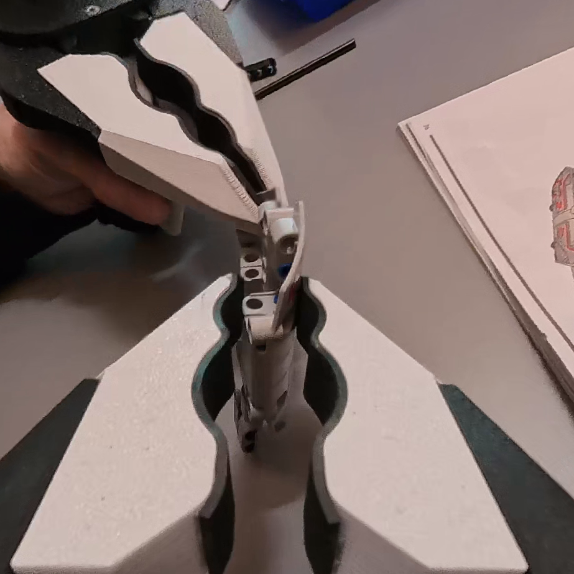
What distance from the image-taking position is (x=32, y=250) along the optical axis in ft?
0.97

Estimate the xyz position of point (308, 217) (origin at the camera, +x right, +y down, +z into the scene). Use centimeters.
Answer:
(1.0, -3.3, 25.7)

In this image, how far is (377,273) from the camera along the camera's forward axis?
222 millimetres

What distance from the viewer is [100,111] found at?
17.2 centimetres

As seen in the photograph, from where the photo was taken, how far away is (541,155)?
22.8cm

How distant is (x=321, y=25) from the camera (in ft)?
1.17

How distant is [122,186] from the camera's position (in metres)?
0.20

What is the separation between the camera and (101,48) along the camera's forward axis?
20.4cm

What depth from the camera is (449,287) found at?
20.6cm

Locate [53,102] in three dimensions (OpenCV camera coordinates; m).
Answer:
(-0.080, -0.062, 0.173)

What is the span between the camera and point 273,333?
4.97 inches
